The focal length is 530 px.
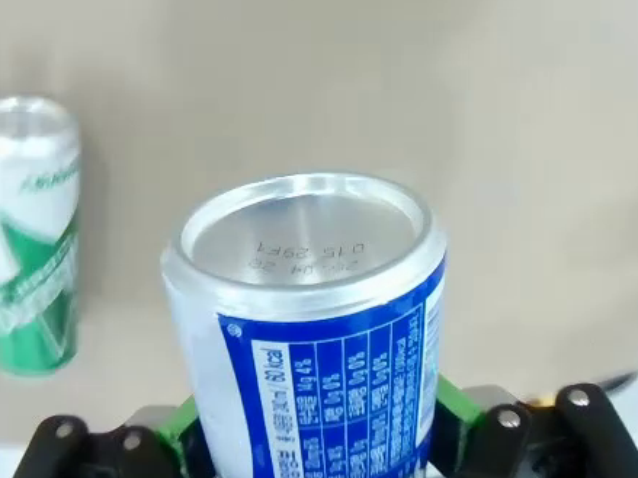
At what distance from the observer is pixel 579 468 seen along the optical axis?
3.69 inches

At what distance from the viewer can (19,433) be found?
335mm

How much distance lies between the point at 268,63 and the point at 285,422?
0.547ft

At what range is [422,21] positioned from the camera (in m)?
0.211

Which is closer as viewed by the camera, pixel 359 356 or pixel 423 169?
pixel 359 356

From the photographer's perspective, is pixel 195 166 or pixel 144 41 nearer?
pixel 144 41

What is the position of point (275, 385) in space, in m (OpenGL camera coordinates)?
(-0.007, -0.024, -0.082)

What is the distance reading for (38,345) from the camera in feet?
0.745

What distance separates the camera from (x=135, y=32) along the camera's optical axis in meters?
0.197

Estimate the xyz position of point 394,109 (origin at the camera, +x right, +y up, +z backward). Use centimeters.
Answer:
(3.5, 5.9, -23.3)

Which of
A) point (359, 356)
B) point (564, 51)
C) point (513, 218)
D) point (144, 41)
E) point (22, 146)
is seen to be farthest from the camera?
point (513, 218)

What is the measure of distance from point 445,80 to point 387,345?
17.6 cm

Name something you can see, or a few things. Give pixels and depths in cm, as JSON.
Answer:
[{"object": "blue can", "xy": [311, 337], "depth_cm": 7.8}]

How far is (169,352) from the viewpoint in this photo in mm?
302

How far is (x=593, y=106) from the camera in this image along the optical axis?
24.5cm

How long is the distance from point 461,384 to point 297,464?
0.291m

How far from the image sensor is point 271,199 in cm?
10.5

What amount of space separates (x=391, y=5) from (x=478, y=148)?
86mm
